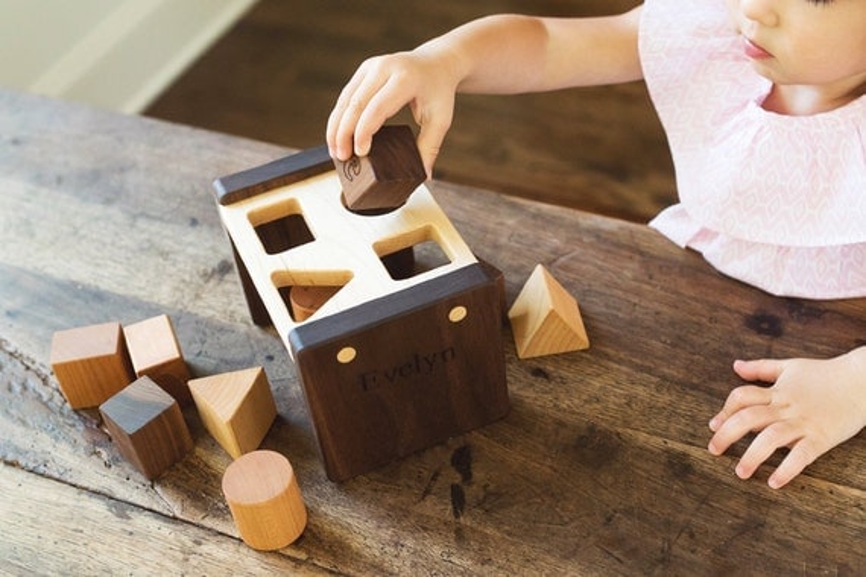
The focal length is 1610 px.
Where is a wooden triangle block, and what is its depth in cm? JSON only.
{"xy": [546, 318], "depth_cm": 97.1}
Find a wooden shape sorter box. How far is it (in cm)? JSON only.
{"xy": [369, 312], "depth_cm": 88.1}
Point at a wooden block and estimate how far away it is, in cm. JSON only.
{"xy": [146, 427], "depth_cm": 91.6}
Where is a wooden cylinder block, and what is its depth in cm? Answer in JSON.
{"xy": [265, 500], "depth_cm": 88.0}
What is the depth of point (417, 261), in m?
1.042
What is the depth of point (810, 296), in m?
1.005
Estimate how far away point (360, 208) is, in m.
0.939
